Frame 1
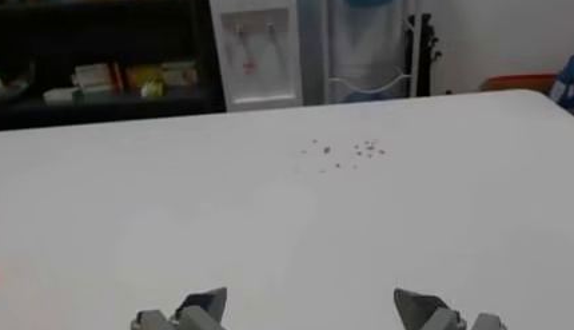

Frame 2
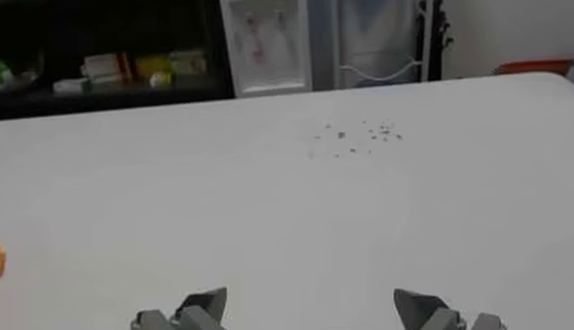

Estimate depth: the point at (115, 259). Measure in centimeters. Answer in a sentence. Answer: From where the picture was taken, the point at (115, 259) is about 38.7 cm away.
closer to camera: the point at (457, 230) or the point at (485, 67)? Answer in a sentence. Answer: Of the point at (457, 230) and the point at (485, 67), the shallower in depth is the point at (457, 230).
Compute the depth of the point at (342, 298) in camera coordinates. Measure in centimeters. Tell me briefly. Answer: The depth at the point at (342, 298) is 32.2 cm.
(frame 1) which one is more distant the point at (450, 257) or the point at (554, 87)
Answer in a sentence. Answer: Looking at the point at (450, 257) and the point at (554, 87), the one further back is the point at (554, 87).
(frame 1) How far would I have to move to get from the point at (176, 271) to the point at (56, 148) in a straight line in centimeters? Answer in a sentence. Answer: The distance of the point at (176, 271) from the point at (56, 148) is about 36.3 cm.
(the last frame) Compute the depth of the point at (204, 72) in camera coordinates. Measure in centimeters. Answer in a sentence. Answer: The distance between the lens and the point at (204, 72) is 188.1 cm.
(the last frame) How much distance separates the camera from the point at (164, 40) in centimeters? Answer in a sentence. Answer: In camera coordinates, the point at (164, 40) has a depth of 195.4 cm.
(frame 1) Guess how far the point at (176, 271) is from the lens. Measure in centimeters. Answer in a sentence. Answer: The distance between the lens and the point at (176, 271) is 38.4 cm.
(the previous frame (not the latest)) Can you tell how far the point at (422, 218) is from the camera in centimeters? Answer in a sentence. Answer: The point at (422, 218) lies at roughly 42.2 cm from the camera.
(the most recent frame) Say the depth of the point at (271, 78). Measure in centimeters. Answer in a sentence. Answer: From the lens, the point at (271, 78) is about 166.3 cm away.
